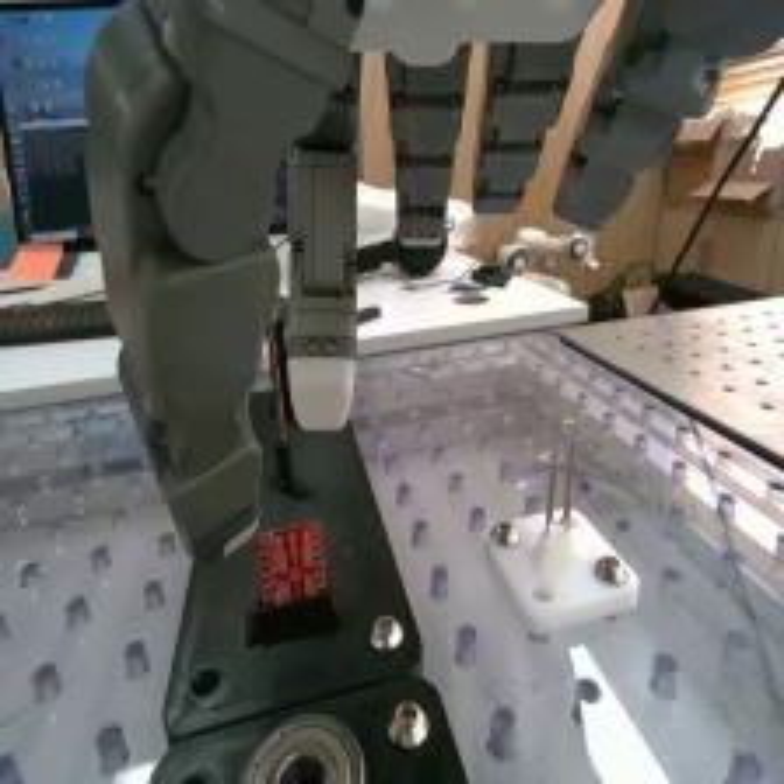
Input: Please work out how wide the small red pcb board is.
Output: About 1.8 centimeters, judging by the image.
Input: Distance of the white block from the lens?
Output: The depth is 15.1 centimeters.
Input: How far does the black base plate sit from the white block?
Output: Roughly 10.5 centimeters.
